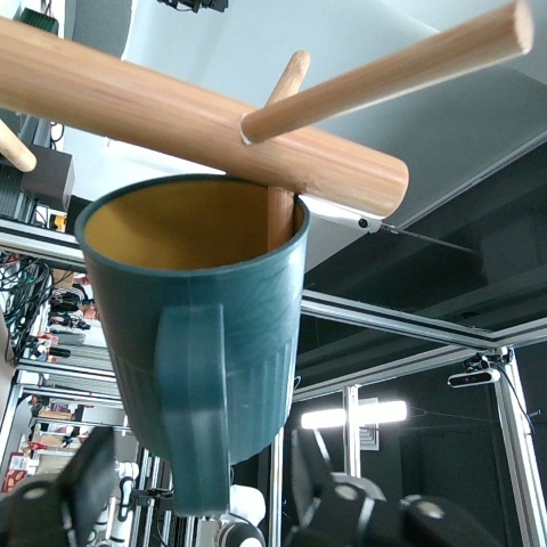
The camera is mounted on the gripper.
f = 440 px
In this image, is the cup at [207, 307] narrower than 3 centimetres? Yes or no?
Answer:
no
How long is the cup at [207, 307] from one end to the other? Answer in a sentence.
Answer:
The maximum extent of the cup at [207, 307] is roughly 11.4 centimetres.
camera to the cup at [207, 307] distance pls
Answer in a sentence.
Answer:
The range from the camera to the cup at [207, 307] is 12.8 centimetres.
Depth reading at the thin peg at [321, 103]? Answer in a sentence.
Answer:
The depth of the thin peg at [321, 103] is 12.7 centimetres.
